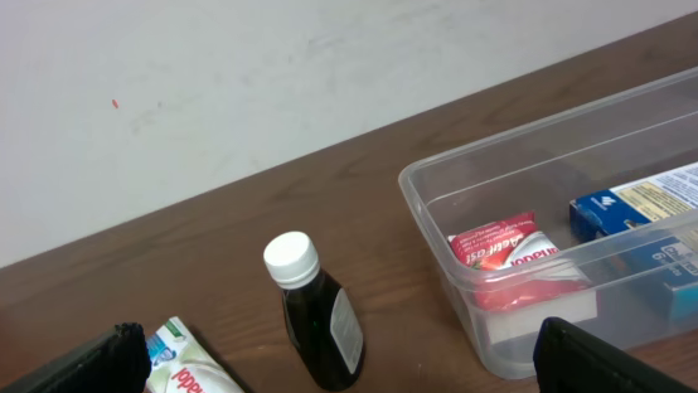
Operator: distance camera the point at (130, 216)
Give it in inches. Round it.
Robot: 24
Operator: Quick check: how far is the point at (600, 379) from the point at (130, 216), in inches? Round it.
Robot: 26
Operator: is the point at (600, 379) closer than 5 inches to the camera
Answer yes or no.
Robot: yes
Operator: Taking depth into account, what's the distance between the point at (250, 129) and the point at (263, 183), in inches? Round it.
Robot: 3
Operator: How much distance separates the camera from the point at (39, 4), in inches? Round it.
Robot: 19
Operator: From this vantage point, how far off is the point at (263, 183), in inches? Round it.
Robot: 23
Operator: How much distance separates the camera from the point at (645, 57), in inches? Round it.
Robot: 22
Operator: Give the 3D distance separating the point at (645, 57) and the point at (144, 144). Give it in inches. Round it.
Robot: 28
